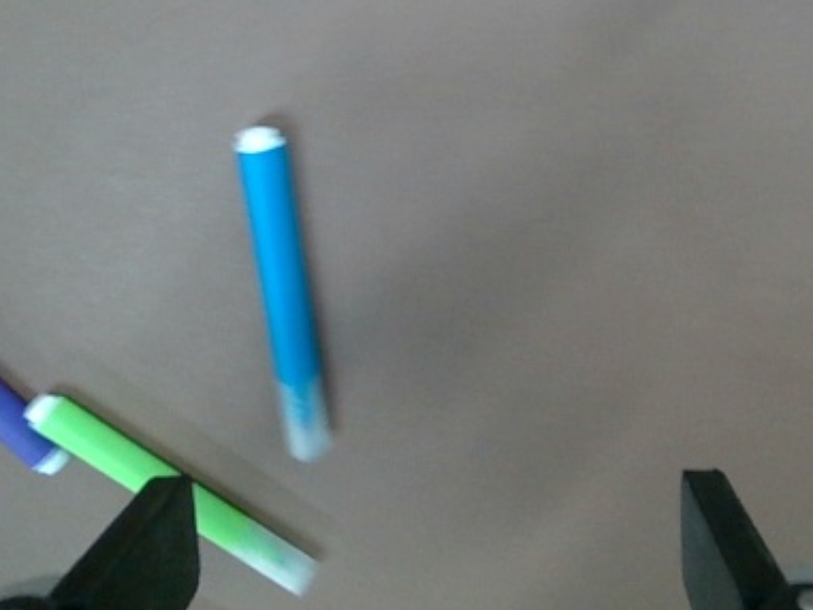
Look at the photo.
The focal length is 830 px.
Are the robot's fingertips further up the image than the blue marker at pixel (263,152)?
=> No.
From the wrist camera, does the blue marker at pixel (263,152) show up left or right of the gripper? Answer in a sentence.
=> To center on the blue marker at pixel (263,152), the arm must translate left.
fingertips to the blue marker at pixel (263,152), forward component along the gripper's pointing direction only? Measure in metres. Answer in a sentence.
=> The along-axis distance from the fingertips to the blue marker at pixel (263,152) works out to 0.126 metres.
